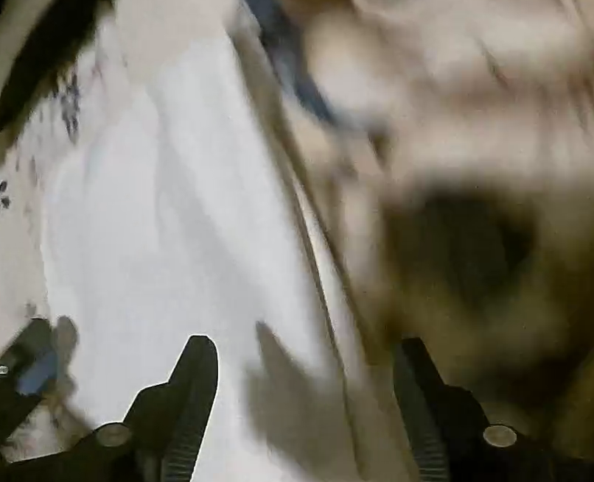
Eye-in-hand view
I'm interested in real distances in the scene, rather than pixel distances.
Between pixel [571, 70] and pixel [110, 196], the distance is 0.271 m.
As for pixel [256, 154] and pixel [454, 138], the farther away is pixel [256, 154].
Between pixel [238, 198] and pixel [110, 196], the greater distance from the camera belongs to pixel [110, 196].
